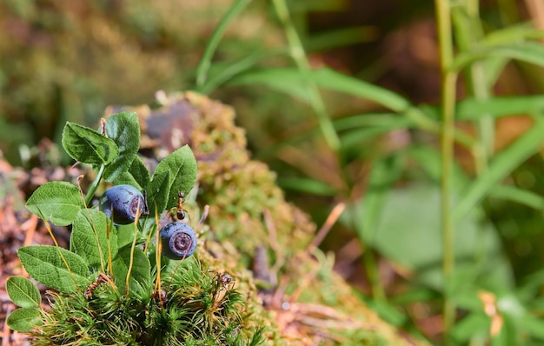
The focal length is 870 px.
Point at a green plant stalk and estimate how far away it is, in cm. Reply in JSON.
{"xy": [94, 186], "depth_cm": 15.2}
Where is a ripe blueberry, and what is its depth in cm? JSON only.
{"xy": [122, 203], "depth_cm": 15.0}
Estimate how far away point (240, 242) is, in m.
0.205
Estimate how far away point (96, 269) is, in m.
0.155
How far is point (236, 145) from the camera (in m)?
0.217
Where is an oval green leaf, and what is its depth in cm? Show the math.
Position in the image: (55, 267)
Edges: (17, 251), (89, 282)
Span in pixels = √((89 − 17)² + (282 − 251)²) = 78 px
Real span ≈ 1.4 cm
Depth = focal length × real span / span in pixels = 870 × 1.4 / 78 = 15.6 cm
